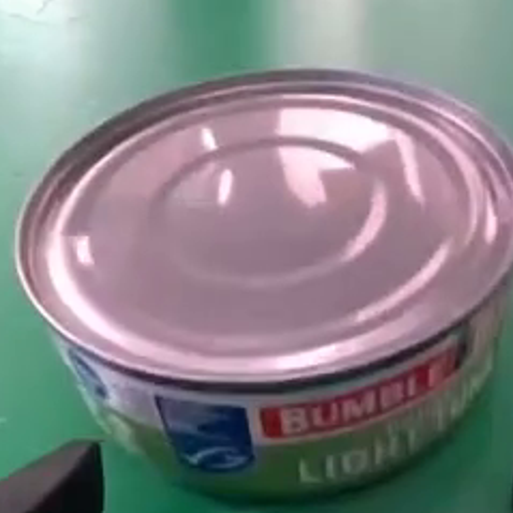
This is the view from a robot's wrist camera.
gripper opening for the silver-lidded can near (275, 228) (centimetres) ... 7.1
